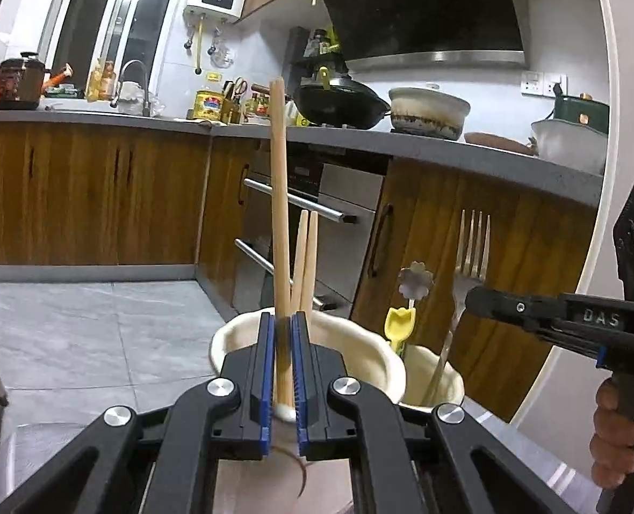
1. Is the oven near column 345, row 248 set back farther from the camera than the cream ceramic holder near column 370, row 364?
yes
